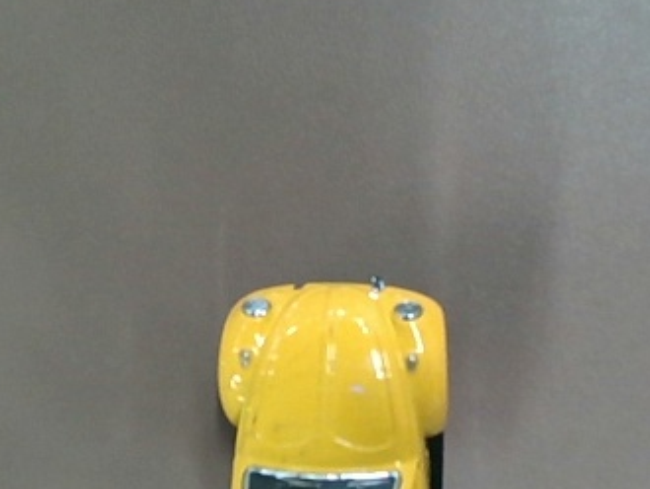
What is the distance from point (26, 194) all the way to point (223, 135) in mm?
50

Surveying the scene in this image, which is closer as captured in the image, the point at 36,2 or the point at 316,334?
the point at 316,334

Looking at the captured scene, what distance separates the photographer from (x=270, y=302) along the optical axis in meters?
0.16

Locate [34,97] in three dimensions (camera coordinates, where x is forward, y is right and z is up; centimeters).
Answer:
(18.8, -6.9, 3.5)

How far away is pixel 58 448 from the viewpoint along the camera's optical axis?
18.7 centimetres

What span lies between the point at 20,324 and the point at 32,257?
0.02m

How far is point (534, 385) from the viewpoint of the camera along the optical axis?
174 mm

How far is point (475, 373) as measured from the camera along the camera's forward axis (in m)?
0.17

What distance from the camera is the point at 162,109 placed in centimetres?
18.5

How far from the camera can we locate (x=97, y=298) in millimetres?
186

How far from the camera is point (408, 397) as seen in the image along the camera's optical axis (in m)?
0.14

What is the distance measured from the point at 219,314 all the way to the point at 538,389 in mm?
77

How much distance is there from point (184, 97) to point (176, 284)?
4.4 centimetres

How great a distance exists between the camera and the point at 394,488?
139mm

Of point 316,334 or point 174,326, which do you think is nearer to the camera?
point 316,334

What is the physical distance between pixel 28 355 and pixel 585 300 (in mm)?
134

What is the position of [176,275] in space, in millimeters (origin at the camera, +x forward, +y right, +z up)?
(184, -35, -7)

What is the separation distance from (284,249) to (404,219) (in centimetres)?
2.9

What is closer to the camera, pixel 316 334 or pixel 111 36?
pixel 316 334

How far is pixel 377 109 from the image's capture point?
0.586ft

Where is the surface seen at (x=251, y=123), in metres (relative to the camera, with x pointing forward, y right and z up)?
(0.182, -0.017, 0.028)
